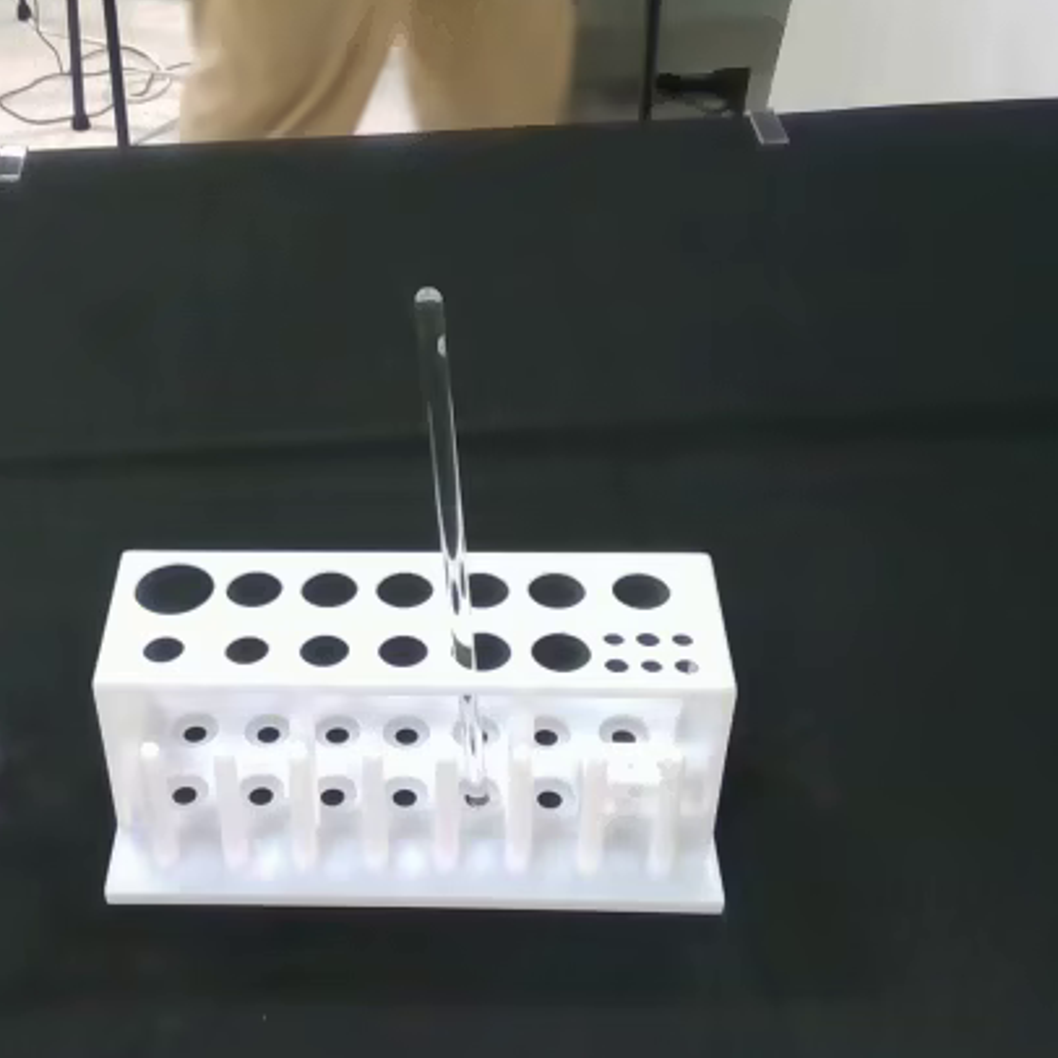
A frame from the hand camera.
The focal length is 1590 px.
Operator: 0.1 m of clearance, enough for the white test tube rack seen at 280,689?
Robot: No.
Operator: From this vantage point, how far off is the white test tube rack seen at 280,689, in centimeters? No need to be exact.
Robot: Around 57 cm.
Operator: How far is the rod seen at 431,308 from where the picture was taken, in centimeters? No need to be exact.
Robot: Around 46 cm.
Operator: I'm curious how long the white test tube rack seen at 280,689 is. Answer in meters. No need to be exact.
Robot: Around 0.23 m.
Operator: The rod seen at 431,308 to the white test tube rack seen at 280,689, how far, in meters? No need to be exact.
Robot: Around 0.17 m.
